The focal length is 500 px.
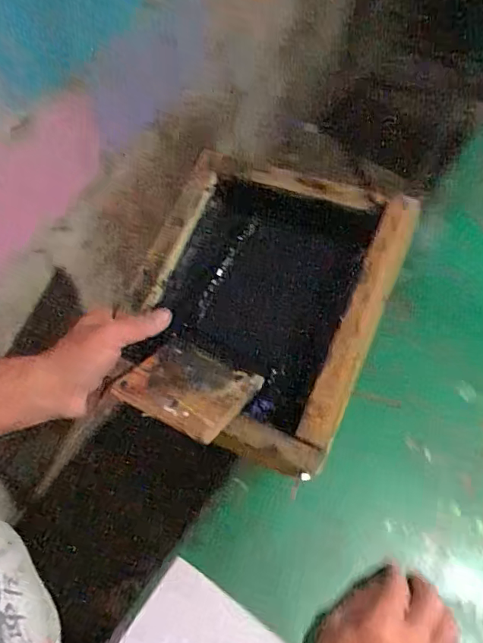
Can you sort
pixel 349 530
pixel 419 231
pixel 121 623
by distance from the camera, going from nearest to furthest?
pixel 121 623, pixel 349 530, pixel 419 231

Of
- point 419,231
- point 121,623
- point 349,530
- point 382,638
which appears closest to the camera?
point 382,638

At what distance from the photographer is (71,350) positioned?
0.461 m

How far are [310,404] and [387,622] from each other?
211mm

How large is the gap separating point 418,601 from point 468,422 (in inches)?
9.07

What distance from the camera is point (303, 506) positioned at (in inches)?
22.00

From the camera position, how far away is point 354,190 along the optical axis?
475 mm

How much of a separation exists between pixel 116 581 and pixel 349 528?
0.818ft

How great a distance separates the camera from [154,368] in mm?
463

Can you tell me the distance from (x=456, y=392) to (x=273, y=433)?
1.053 feet

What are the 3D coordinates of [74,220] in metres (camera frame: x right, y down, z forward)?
(-0.314, -0.190, 0.939)

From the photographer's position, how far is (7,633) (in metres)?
0.350

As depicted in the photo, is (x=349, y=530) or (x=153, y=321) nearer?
(x=153, y=321)

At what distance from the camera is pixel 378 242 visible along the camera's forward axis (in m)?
0.456

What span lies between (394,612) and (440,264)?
44.3 centimetres

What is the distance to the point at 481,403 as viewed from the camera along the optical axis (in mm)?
633

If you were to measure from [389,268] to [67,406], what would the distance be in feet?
1.062

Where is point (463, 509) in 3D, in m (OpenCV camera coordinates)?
(0.252, 0.214, 0.569)

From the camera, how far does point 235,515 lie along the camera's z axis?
1.813 feet

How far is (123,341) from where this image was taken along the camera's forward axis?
0.470 m

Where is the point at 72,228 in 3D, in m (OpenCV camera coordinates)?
(-0.321, -0.177, 0.952)

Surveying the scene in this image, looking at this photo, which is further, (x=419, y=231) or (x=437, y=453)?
(x=419, y=231)

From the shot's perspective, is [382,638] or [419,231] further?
[419,231]
